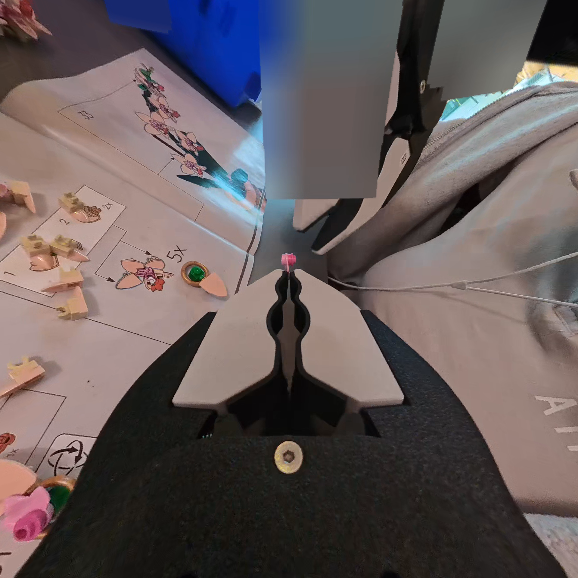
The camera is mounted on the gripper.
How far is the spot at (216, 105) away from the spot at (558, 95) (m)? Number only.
0.348

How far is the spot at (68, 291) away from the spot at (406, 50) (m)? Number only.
0.210

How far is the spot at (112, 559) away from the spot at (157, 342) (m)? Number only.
0.113

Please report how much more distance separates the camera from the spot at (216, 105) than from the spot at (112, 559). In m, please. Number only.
0.259

